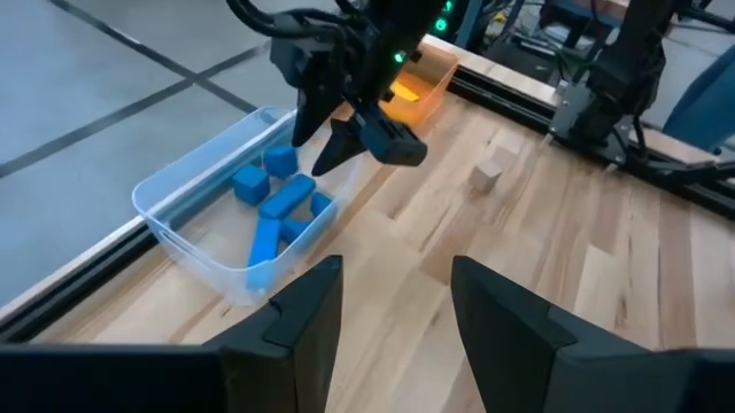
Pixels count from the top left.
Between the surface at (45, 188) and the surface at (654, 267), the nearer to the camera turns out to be the surface at (654, 267).
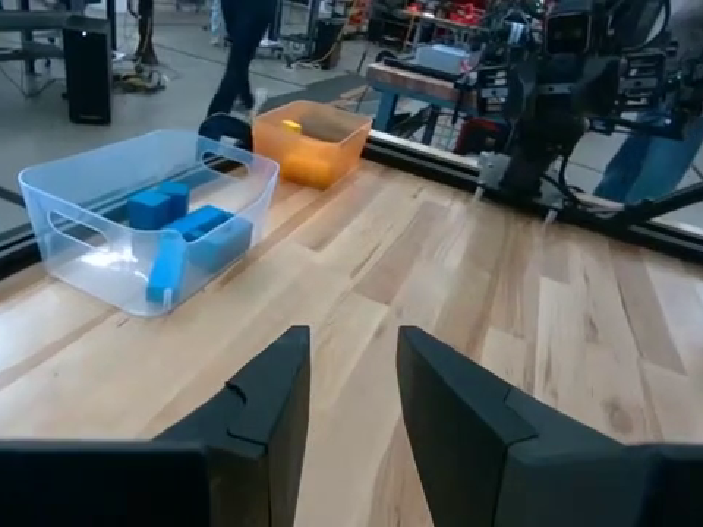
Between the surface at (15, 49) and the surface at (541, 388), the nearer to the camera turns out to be the surface at (541, 388).
